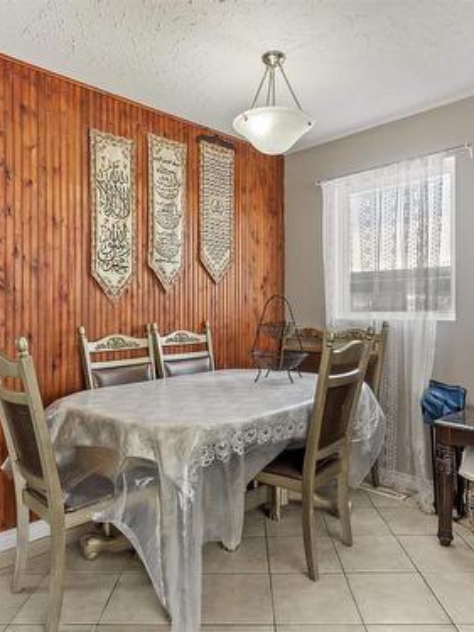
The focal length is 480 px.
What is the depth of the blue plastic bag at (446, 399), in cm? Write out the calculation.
Edge pixels: (420, 402), (466, 402)
True span ≈ 26.4 cm
Apparent span = 466 - 420 = 46 px
Distance from the camera = focal length * true span / apparent span = 480 * 26.4 / 46 = 275.5 cm
